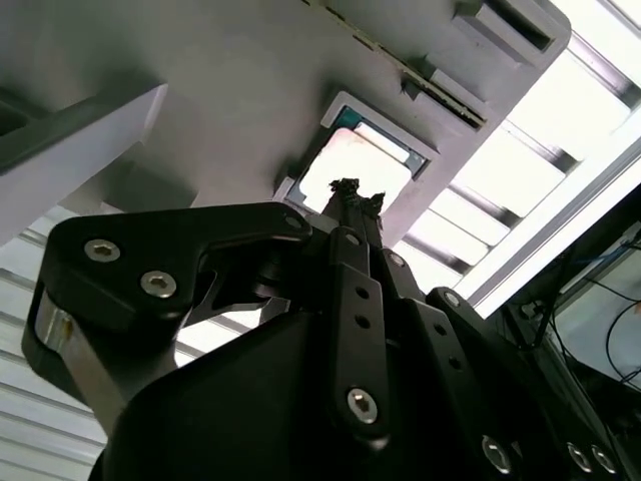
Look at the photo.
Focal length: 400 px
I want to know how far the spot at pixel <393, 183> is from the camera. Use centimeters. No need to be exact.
About 19 cm from the camera.
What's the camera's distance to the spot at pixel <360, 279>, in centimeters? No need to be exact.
Roughly 10 cm from the viewpoint.
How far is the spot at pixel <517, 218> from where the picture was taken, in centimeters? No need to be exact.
Its depth is about 23 cm.
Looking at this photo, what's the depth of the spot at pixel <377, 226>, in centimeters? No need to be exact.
Close to 15 cm.
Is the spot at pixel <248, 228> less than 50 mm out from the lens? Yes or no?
no
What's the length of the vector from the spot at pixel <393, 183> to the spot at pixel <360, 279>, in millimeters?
About 103 mm, straight-line.
